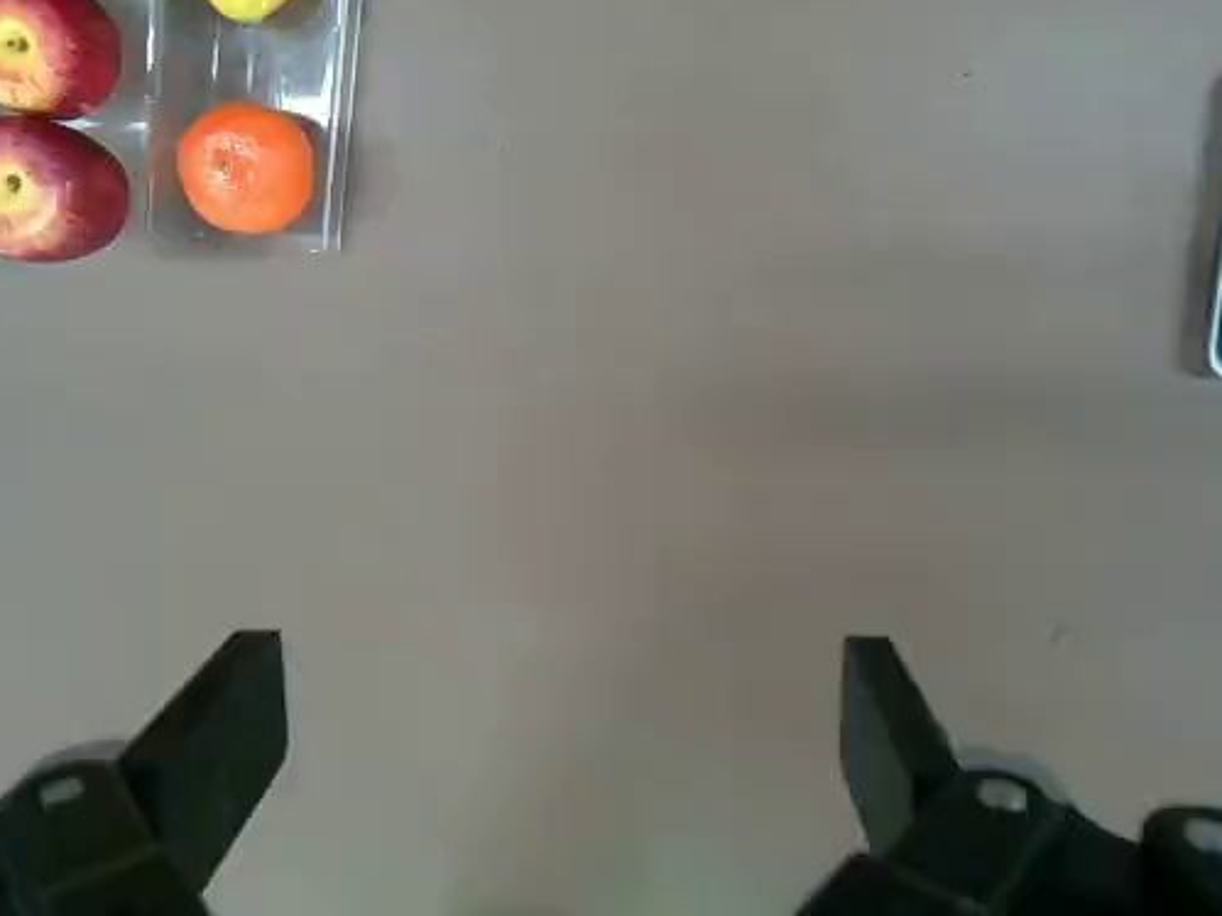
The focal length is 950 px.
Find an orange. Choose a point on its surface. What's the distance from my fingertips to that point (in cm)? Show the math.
Where the fingertips would meet: at (568, 650), depth ≈ 15.6 cm
Orange: at (248, 157), depth ≈ 52.3 cm
Ahead = object depth − fingertip depth = 52.3 − 15.6 = 36.7 cm
Right of the fingertips ≈ -19.6 cm
Down from the fingertips ≈ -15.2 cm
Straight-line distance = √(ahead² + right² + down²) = √(36.7² + (-19.6)² + (-15.2)²) = 44.3 cm
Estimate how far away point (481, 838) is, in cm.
69.7
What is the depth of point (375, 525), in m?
0.653
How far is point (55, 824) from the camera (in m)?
0.091
